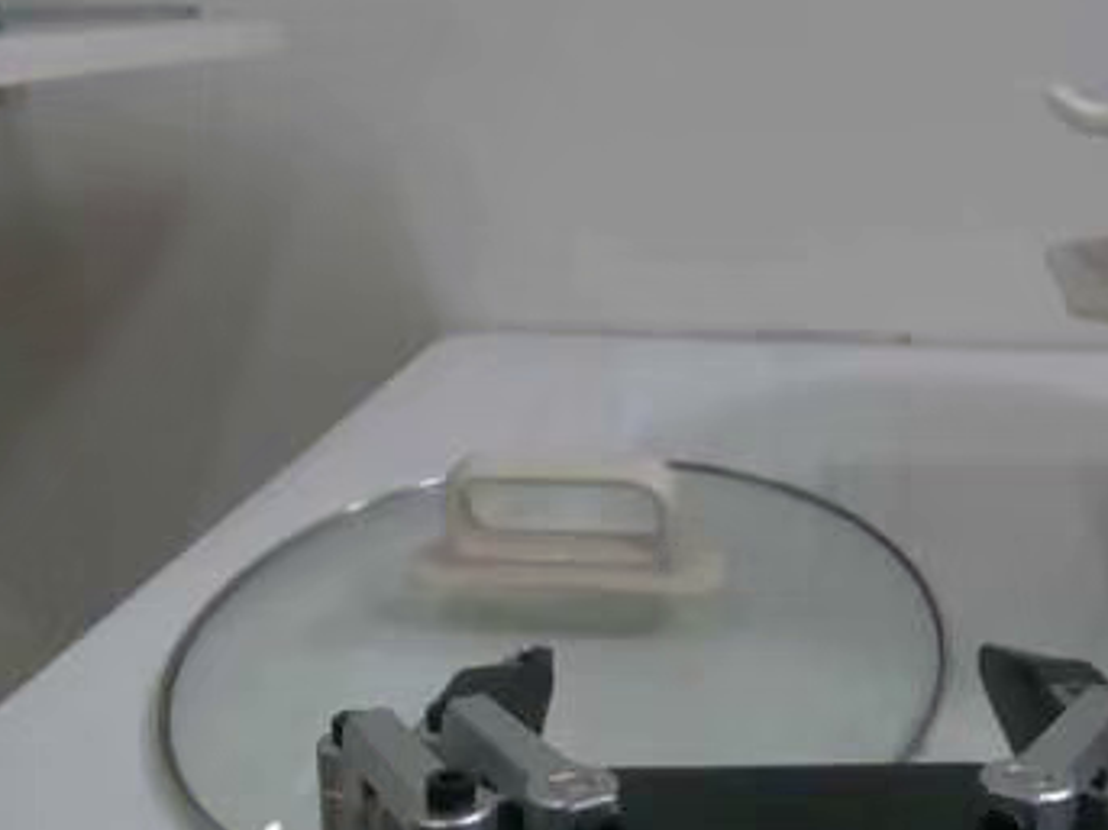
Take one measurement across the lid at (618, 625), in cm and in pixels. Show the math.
True span ≈ 28.4 cm
Endpoints: (159, 732), (905, 559)
Span in pixels = sqrt((905 - 159)^2 + (732 - 559)^2) = 766 px
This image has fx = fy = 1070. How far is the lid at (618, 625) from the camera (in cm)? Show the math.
Distance = focal length * true span / span in pixels = 1070 * 28.4 / 766 = 39.7 cm
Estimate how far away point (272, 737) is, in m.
0.346
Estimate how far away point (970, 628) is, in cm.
40.6
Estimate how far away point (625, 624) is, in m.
0.403
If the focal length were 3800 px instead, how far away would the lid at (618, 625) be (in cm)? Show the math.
Distance = focal length * true span / span in pixels = 3800 * 28.4 / 766 = 140.9 cm
